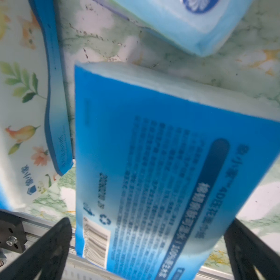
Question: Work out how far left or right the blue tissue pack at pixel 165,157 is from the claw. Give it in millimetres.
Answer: right 8

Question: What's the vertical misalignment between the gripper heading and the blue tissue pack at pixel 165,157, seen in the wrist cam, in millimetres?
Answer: up 53

